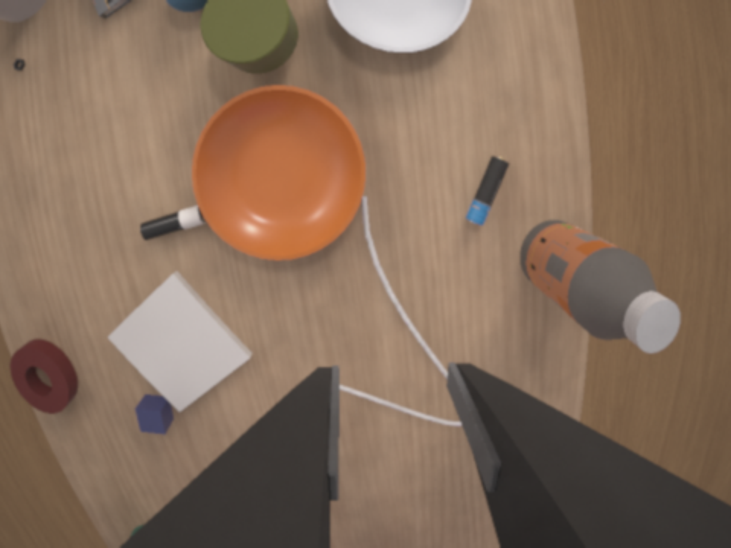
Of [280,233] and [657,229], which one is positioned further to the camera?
[657,229]

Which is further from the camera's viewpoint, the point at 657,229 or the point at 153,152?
the point at 657,229

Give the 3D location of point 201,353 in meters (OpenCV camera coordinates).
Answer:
(-0.131, 0.064, 0.354)

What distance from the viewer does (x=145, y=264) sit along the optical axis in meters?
0.339

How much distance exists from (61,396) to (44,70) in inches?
11.20

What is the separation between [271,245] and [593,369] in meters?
1.235

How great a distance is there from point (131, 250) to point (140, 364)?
3.83 inches

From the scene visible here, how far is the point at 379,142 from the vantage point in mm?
320

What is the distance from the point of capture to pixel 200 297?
34.8 centimetres

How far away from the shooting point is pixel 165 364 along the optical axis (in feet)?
1.169

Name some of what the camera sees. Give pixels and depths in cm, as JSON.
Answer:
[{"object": "bowl", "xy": [279, 172], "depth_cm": 32.0}, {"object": "block", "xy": [154, 414], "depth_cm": 35.3}, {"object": "tile", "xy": [178, 343], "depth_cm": 35.1}, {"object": "cylinder", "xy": [250, 32], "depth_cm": 24.7}, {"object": "bottle", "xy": [599, 285], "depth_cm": 23.8}, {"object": "battery", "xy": [488, 191], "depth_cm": 31.8}]

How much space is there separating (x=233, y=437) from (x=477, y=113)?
0.338m

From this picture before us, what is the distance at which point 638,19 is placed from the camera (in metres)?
0.962

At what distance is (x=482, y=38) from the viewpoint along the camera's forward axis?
11.77 inches

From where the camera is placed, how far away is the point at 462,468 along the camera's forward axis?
408 mm

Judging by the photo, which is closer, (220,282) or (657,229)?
(220,282)

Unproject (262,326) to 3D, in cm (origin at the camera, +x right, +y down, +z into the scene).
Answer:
(-8.1, 4.1, 35.8)

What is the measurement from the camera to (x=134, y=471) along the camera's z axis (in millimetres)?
401
